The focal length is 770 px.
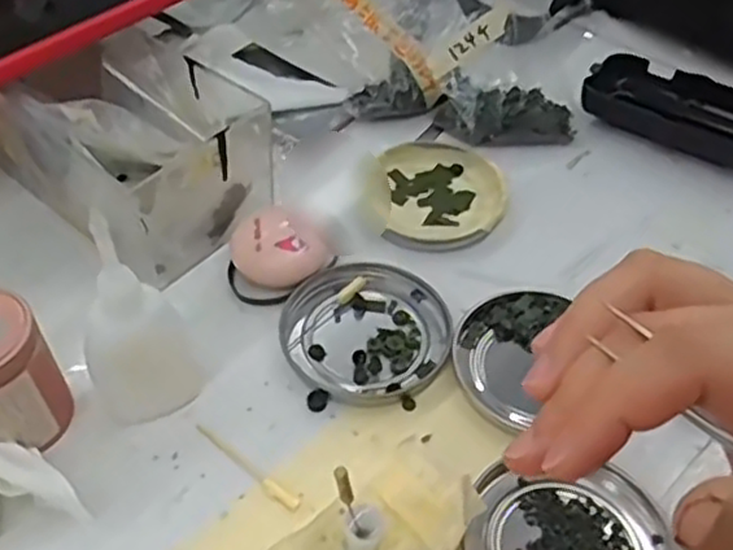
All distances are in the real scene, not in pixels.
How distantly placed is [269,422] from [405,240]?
0.415 ft

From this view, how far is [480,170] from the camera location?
444 mm

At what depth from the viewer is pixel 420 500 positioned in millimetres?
284

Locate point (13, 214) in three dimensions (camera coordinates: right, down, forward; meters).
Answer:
(-0.198, -0.034, 0.425)

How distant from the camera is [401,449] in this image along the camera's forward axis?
11.82 inches

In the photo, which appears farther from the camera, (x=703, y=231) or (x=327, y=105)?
(x=327, y=105)

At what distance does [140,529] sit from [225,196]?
0.553ft

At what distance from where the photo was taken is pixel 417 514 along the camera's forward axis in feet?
0.919

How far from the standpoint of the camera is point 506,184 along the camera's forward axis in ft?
1.417

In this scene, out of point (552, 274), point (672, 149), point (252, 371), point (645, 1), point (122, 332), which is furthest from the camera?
point (645, 1)

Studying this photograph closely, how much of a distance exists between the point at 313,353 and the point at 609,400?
0.639 ft

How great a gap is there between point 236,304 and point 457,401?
120mm

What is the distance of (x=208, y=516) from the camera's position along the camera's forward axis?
311 millimetres

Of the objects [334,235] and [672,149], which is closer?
[334,235]

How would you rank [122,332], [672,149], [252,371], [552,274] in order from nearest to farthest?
[122,332]
[252,371]
[552,274]
[672,149]

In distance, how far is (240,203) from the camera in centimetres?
40.0

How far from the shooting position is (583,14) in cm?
57.9

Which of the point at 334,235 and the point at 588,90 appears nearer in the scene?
the point at 334,235

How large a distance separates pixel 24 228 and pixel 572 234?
30.0cm

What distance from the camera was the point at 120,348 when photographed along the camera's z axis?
309 mm

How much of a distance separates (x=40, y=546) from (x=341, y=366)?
147mm

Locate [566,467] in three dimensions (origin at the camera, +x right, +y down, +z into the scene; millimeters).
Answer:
(49, 47, 192)

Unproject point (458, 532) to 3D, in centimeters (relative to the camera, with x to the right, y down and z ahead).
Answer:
(3.2, 9.0, 27.4)
